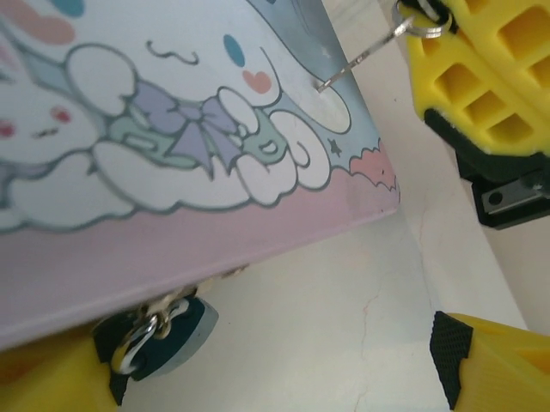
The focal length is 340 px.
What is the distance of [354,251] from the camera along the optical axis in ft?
0.740

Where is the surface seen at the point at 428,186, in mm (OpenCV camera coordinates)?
(181, -22, 398)

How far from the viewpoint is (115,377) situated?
0.085 metres

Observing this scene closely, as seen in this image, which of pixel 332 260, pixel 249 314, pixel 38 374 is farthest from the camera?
pixel 332 260

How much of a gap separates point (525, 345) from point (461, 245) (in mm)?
378

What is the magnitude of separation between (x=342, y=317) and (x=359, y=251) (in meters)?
0.055

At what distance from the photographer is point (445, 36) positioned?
0.090 meters

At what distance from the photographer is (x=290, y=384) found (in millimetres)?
147

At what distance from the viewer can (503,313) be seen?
0.427 meters

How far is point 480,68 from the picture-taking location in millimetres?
92

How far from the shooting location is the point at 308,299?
17.5 centimetres

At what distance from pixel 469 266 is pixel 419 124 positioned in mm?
202

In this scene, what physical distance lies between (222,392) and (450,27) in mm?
138

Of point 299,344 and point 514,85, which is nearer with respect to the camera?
point 514,85

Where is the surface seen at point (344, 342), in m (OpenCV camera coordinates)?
(0.037, 0.075, 0.184)

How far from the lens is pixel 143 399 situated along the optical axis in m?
0.104

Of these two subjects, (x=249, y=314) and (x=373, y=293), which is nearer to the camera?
(x=249, y=314)
